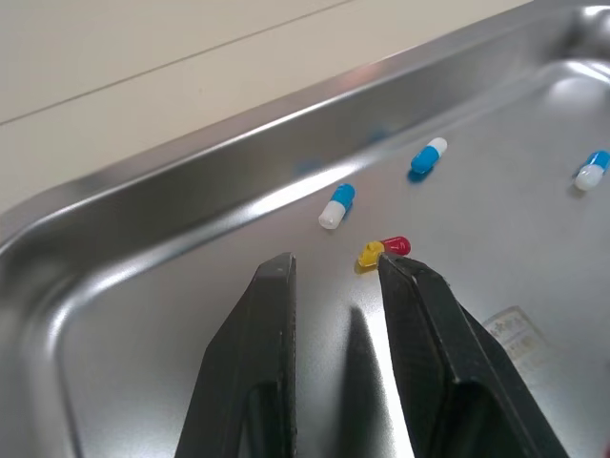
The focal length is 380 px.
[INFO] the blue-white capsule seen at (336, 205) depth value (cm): 13.7
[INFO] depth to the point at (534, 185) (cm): 14.9
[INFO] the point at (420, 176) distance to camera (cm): 15.3
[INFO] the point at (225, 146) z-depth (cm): 12.7
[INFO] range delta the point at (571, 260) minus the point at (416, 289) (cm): 5.7
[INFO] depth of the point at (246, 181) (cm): 13.4
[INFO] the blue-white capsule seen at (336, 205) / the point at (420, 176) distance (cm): 4.1
